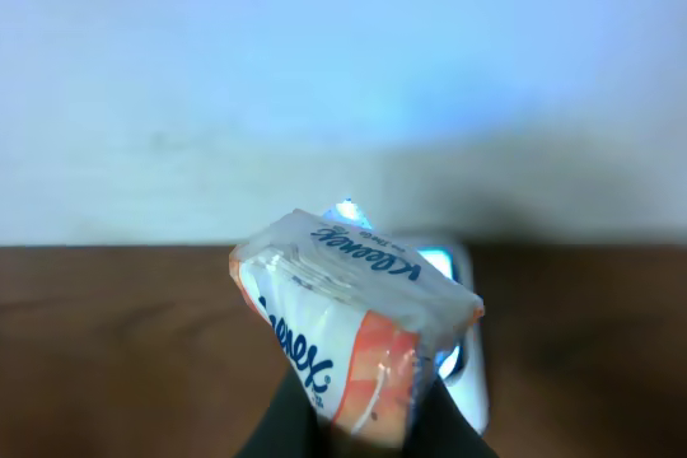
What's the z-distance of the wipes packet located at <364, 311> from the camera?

Roughly 7 cm

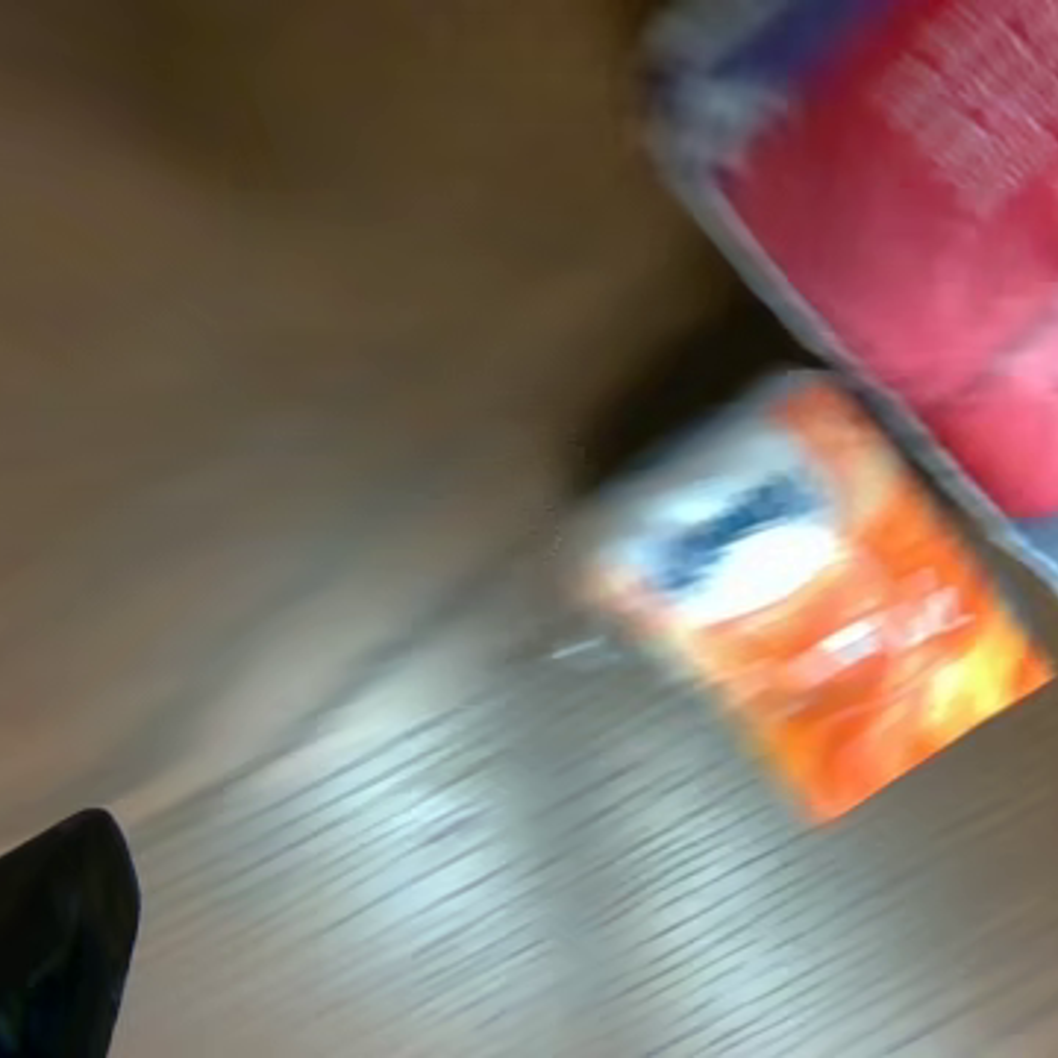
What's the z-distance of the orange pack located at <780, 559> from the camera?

Roughly 16 cm

